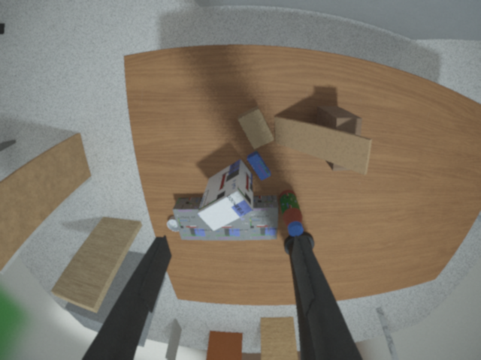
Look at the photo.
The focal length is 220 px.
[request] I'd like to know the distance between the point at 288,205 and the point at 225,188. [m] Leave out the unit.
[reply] 0.151
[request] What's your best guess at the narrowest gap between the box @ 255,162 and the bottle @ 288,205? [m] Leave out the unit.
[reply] 0.063
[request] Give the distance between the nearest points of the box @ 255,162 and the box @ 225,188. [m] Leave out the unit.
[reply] 0.015
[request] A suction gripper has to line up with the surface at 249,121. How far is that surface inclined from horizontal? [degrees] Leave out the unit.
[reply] 0
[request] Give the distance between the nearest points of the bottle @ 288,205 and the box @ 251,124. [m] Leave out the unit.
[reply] 0.142
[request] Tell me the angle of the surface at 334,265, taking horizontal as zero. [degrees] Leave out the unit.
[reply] 0
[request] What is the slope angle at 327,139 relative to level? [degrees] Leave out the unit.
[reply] 53
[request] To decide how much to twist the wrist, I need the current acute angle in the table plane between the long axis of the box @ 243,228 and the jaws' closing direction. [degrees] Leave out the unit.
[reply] 2
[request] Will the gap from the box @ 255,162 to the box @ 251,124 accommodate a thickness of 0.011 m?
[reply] Yes.
